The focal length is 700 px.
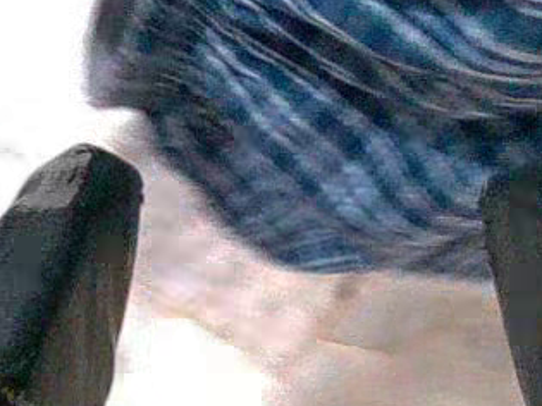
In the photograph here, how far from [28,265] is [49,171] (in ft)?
0.086

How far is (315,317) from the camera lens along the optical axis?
0.838 metres

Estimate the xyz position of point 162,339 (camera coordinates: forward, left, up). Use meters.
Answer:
(0.776, 0.120, -0.149)

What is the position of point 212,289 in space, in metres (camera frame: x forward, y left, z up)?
(0.809, 0.068, -0.099)

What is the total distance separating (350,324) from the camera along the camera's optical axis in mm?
849

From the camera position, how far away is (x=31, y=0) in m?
0.840

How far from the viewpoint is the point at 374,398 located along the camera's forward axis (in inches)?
32.82

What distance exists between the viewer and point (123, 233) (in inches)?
3.43

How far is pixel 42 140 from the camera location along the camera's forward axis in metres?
0.791

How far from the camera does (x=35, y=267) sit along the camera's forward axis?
6.7 centimetres

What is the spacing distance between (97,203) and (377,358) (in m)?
0.804

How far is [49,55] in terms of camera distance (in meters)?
0.825

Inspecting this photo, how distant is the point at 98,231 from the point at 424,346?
84.1 centimetres

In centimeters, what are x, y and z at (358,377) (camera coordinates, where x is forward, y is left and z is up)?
(83.4, -10.2, -20.4)

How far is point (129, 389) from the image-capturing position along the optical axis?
2.466 ft
